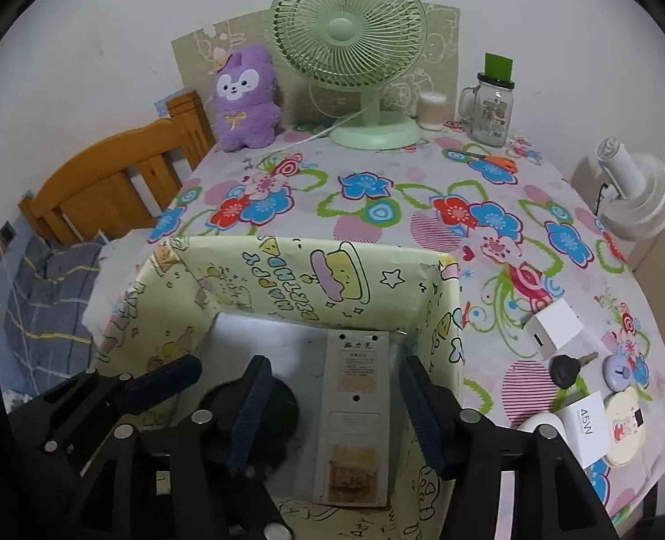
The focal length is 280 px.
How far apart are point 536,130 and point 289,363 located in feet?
2.504

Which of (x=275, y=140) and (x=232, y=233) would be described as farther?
(x=275, y=140)

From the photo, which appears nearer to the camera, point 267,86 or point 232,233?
point 232,233

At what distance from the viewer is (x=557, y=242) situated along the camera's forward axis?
264 millimetres

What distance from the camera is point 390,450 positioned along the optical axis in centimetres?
13.6

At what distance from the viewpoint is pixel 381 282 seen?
0.159 m

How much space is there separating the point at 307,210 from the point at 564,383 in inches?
12.96

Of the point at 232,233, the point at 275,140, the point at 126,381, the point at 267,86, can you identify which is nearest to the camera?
the point at 126,381

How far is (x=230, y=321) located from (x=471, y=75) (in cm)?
64.6

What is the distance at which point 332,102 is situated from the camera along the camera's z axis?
0.523 meters

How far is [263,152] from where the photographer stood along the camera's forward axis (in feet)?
1.563

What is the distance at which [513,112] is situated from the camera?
48.5 centimetres

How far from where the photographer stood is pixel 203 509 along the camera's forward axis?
38mm

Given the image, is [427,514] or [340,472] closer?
[427,514]

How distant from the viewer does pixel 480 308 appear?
0.729ft

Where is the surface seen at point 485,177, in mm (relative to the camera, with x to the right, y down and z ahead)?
(228, -144, 359)

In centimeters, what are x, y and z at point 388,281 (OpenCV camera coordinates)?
(3.2, 0.7, 15.8)

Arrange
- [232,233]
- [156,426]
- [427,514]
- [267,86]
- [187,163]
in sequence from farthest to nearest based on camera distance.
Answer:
[187,163]
[267,86]
[232,233]
[156,426]
[427,514]

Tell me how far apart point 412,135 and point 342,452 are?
0.474 meters

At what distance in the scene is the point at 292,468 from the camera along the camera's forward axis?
150 mm

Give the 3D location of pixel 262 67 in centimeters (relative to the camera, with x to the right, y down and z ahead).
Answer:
(-13.0, -38.3, 40.9)

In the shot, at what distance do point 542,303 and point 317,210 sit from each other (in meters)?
0.271

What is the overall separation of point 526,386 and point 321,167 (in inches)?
15.07
